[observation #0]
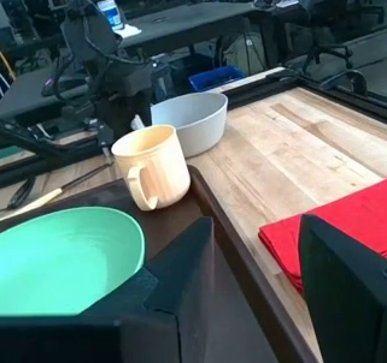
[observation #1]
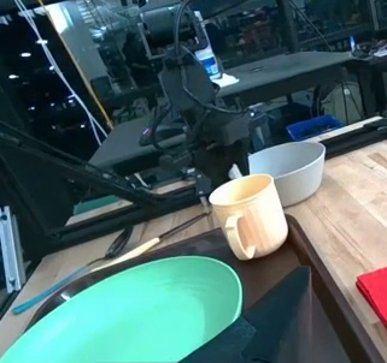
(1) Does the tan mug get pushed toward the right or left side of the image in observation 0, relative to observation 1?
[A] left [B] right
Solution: A
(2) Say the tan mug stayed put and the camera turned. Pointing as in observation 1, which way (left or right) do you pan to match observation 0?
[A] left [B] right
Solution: B
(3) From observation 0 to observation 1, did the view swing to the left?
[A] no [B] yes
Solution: B
